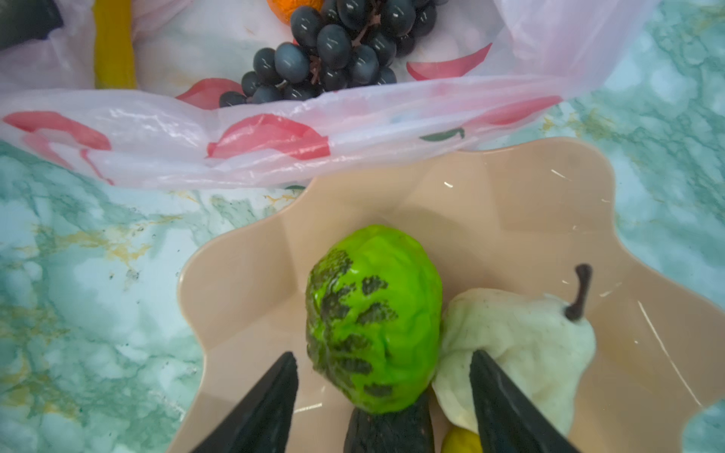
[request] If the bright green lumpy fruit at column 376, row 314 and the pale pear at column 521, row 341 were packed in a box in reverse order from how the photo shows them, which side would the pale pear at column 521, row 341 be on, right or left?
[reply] Left
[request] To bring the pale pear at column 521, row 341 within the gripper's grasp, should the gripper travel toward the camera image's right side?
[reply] Yes
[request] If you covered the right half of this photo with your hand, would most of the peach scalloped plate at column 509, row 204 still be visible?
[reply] No
